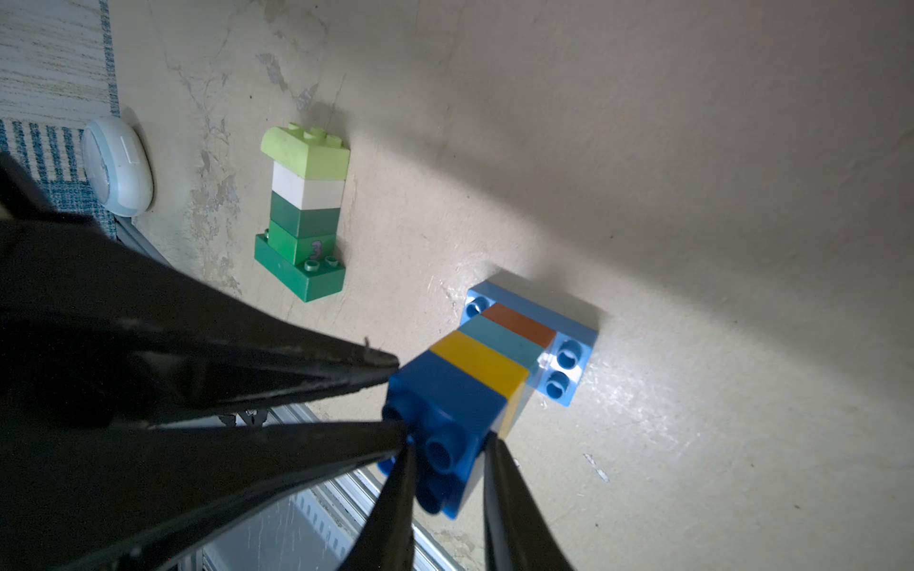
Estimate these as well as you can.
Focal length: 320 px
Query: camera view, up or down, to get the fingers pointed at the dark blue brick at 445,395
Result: Up
